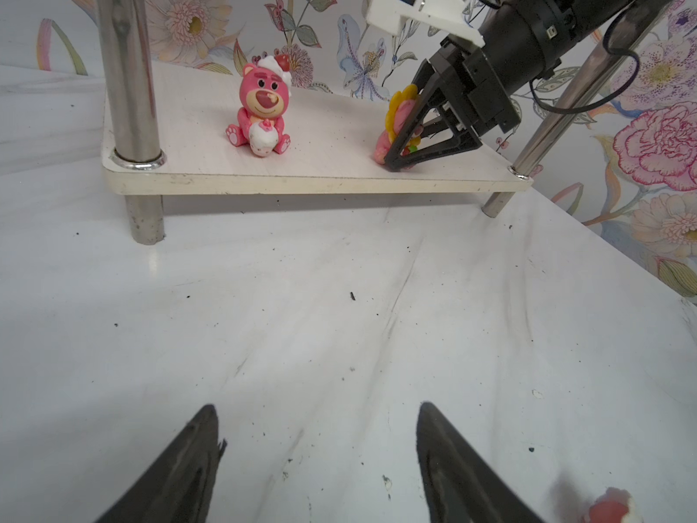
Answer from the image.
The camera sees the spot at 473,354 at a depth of 27cm.
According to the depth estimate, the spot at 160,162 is 18cm from the camera.
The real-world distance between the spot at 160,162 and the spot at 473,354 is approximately 28cm.
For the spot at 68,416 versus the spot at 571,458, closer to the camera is the spot at 68,416.
